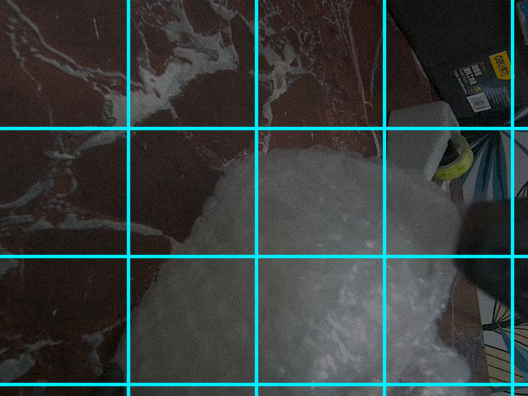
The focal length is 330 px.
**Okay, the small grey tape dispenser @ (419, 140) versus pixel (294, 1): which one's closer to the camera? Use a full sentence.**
Measured from the camera, the closer of the small grey tape dispenser @ (419, 140) and pixel (294, 1) is pixel (294, 1).

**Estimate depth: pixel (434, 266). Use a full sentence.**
The camera is separated from pixel (434, 266) by 10.6 cm.

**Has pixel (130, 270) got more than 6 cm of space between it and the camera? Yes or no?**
yes

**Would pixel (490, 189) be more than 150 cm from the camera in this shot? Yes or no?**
no

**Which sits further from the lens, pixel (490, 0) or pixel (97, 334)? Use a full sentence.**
Of pixel (97, 334) and pixel (490, 0), the one with the larger depth is pixel (490, 0).

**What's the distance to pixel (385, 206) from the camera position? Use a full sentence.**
Pixel (385, 206) has a depth from the camera of 11.2 cm.

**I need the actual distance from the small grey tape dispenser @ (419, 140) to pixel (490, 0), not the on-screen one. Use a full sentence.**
The small grey tape dispenser @ (419, 140) and pixel (490, 0) are 16.3 cm apart.

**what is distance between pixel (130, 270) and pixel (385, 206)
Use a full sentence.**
The 3D distance between pixel (130, 270) and pixel (385, 206) comes to 9.7 cm.

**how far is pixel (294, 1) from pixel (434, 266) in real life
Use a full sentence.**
Pixel (434, 266) and pixel (294, 1) are 21.3 cm apart.

